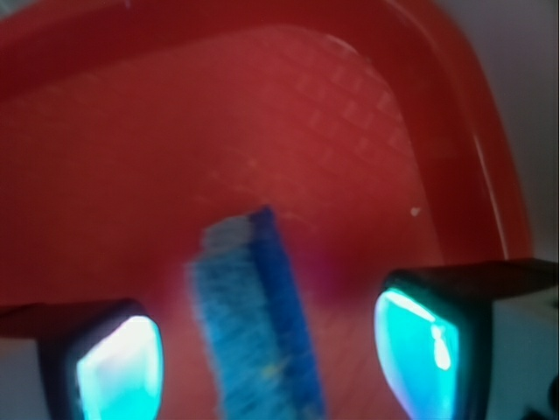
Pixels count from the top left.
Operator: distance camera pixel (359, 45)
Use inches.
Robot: 3.5 inches
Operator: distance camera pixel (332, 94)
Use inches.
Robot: 3.5 inches
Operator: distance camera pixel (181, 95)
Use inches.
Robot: 3.3 inches
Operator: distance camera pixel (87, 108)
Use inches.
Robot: 3.2 inches
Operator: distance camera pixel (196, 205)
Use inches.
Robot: 3.3 inches
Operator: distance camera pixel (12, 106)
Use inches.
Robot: 3.1 inches
